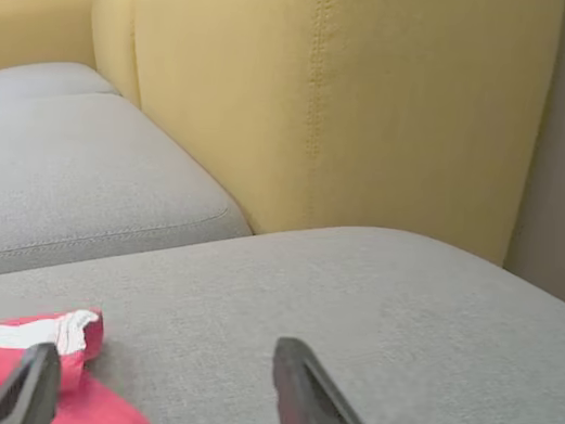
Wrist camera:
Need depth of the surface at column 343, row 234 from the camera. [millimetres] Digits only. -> 524
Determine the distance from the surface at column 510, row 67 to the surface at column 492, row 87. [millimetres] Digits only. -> 26
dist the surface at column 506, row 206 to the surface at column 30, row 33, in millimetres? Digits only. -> 2477
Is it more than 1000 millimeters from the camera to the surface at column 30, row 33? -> Yep.
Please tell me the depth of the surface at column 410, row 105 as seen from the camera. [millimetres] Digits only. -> 630
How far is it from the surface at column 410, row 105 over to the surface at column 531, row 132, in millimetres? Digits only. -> 170
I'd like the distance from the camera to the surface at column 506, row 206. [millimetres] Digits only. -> 735
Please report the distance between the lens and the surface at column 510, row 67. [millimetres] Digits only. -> 665
